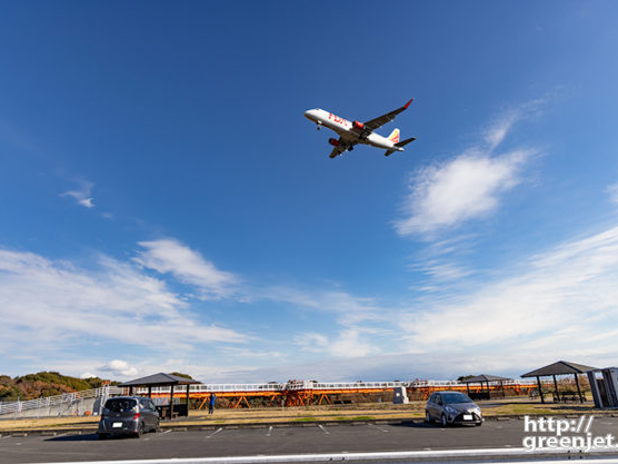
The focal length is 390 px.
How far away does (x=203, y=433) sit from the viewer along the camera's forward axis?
14.3 meters

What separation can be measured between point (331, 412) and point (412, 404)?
970 centimetres

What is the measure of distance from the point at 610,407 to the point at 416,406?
36.0 feet

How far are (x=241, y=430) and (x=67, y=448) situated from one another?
5.99 meters

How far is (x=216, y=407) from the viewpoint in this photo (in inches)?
1525

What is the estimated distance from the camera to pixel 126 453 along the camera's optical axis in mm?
9651

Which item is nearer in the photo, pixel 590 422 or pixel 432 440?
pixel 432 440

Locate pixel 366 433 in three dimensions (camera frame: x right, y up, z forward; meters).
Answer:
(1.88, -6.56, 12.76)

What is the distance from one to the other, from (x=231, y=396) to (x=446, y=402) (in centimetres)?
2882

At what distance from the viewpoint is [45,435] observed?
15193 mm

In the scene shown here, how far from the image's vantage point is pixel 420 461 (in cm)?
275

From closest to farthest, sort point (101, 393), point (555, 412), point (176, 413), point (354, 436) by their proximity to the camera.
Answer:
point (354, 436) → point (555, 412) → point (176, 413) → point (101, 393)

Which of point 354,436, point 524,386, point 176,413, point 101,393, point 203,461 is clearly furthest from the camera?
point 524,386

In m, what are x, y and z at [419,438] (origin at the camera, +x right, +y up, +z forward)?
(3.08, -5.72, 10.81)

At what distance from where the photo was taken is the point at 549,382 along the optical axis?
59.7m

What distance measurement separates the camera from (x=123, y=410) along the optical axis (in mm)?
13833

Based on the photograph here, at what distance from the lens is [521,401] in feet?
105

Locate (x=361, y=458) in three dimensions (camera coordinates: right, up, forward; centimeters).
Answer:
(37, -157, 272)

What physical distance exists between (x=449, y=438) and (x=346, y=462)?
952 cm

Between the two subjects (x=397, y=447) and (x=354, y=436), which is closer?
(x=397, y=447)

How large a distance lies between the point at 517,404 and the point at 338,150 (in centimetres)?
2257

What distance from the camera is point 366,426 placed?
1486 centimetres

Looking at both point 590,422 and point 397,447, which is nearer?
point 397,447
